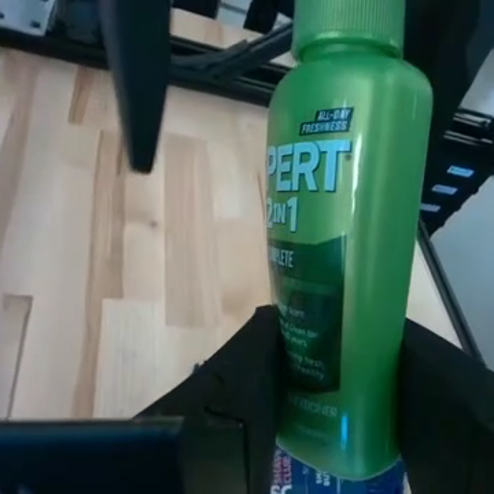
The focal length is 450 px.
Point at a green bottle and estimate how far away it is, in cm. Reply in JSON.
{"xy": [351, 102], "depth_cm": 7.9}
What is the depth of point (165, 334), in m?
0.32
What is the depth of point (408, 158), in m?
0.08
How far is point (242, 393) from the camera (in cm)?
6.6
